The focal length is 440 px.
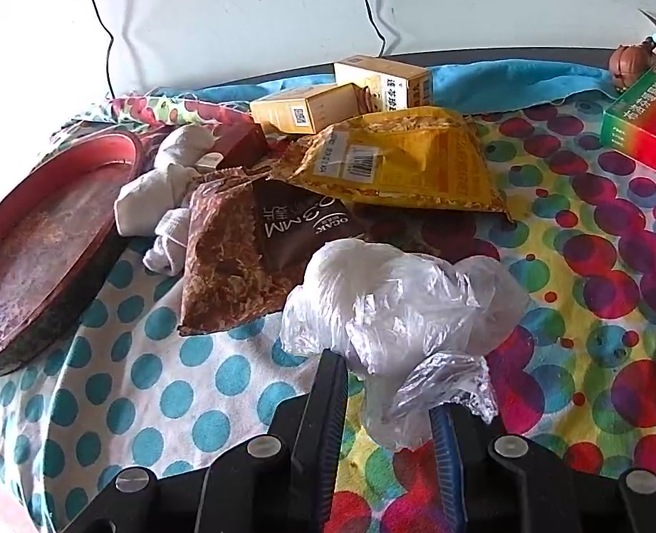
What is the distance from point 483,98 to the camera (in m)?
0.339

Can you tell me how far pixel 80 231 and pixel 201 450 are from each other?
305 millimetres

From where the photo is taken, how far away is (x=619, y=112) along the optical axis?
0.783 feet

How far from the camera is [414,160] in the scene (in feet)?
0.826

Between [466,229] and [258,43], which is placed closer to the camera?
[466,229]

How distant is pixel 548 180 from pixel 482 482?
24.4 cm

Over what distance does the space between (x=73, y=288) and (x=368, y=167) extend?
9.38 inches

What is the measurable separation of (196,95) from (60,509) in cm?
43.7

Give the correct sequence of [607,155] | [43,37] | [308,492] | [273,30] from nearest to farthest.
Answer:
[308,492]
[607,155]
[273,30]
[43,37]

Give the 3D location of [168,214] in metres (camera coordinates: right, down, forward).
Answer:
(-0.116, -0.036, 0.302)

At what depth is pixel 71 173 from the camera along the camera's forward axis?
501mm

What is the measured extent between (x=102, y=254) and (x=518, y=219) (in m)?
0.304

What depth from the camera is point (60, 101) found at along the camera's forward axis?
0.657 m

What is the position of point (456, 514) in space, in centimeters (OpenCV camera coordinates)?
(2.1, 4.4, 6.7)

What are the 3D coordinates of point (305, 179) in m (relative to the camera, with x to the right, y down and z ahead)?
(-0.013, -0.050, 0.248)

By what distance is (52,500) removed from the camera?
0.671ft

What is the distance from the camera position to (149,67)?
1.841 ft

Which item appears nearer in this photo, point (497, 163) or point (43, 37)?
point (497, 163)

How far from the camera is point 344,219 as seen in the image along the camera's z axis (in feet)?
0.797

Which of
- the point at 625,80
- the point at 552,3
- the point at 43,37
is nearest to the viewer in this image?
the point at 625,80

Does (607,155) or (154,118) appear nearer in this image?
(607,155)

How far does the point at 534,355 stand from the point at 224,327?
6.13 inches

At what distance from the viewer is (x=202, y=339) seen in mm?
264
